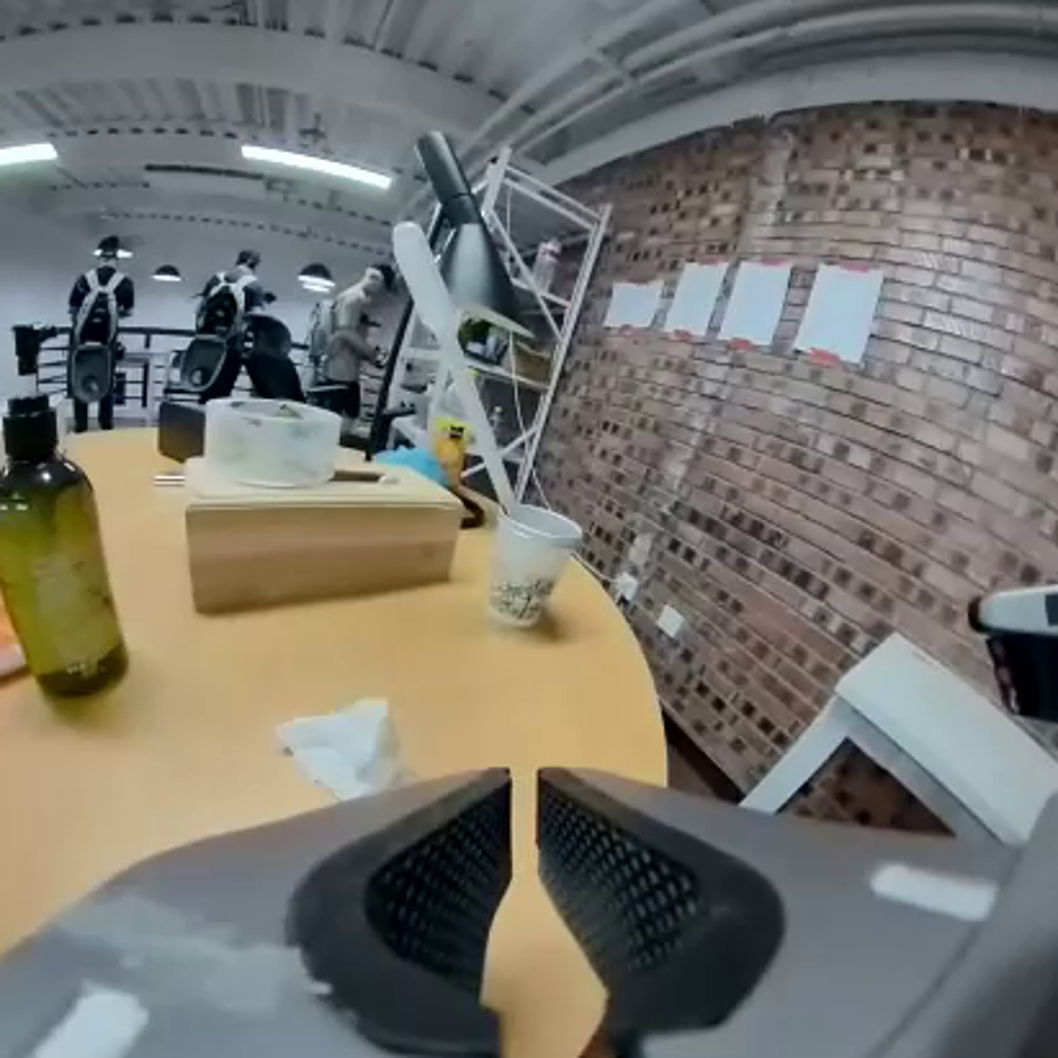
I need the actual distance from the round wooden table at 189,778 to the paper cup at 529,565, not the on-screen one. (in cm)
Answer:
26.9 cm
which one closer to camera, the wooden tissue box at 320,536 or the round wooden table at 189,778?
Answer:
The round wooden table
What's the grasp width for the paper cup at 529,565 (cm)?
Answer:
6.2 cm
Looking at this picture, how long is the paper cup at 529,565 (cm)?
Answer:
11.0 cm
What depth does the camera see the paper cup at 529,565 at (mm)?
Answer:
322 mm
